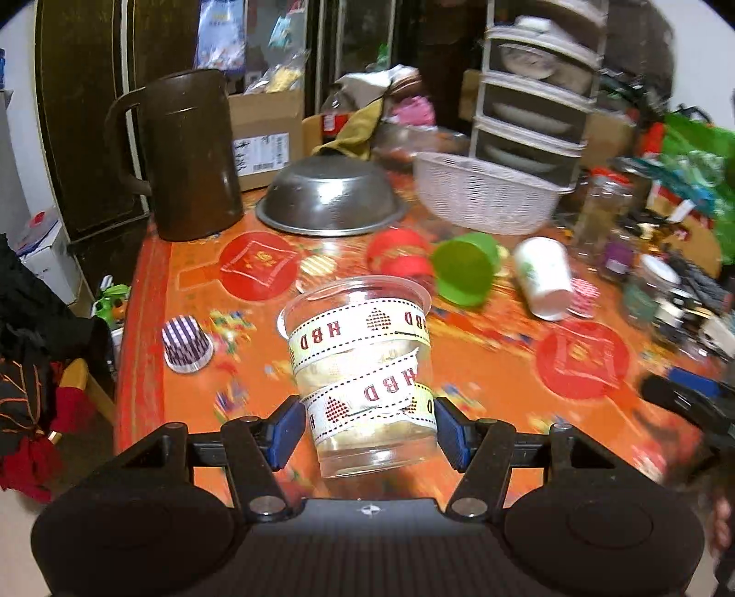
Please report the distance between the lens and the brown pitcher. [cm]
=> 38.7
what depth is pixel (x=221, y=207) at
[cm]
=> 46.9
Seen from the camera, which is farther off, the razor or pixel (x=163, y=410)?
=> No razor in this image
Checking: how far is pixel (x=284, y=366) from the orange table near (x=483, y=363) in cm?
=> 18.6
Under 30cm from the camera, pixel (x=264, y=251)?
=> No
